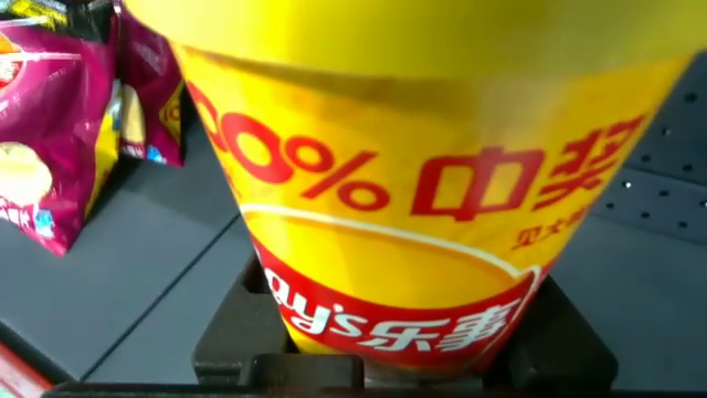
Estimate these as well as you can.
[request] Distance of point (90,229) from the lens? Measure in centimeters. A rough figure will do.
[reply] I'd estimate 31cm.
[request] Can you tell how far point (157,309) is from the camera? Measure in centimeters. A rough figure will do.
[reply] About 25cm.
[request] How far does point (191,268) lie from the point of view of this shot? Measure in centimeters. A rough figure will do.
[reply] 28cm from the camera.
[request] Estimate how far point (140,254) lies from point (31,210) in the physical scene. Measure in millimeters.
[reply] It comes to 92mm.
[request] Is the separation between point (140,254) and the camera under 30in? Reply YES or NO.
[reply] YES
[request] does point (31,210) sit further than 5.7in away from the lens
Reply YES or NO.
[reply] YES
